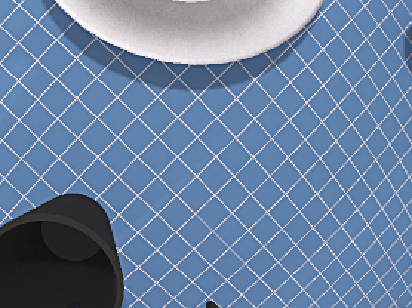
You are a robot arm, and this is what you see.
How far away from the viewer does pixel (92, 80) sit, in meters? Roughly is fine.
Roughly 0.21 m

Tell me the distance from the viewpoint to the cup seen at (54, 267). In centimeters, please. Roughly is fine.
Roughly 20 cm

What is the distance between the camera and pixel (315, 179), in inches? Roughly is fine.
Roughly 10 in

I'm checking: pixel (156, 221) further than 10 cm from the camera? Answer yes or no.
Yes

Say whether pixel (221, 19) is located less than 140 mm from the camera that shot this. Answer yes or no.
No

